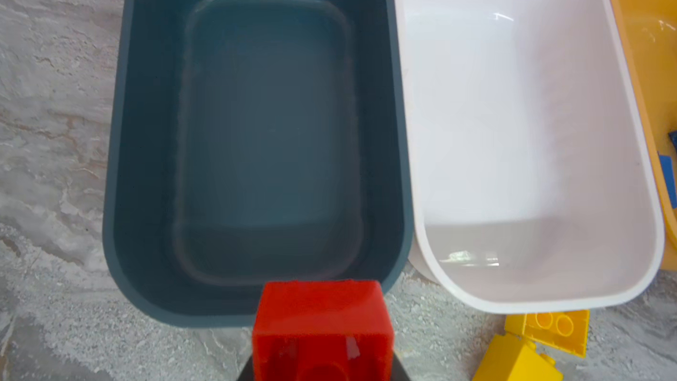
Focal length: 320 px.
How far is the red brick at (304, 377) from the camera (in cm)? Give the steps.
True size: about 3.2 cm
Edge pixels: (255, 377), (390, 377)
Size in pixels = 390 - 255 = 135 px
Depth = focal length * true size / size in pixels = 320 * 3.2 / 135 = 7.6 cm
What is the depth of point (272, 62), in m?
0.26
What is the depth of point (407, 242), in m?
0.18
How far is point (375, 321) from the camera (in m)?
0.08
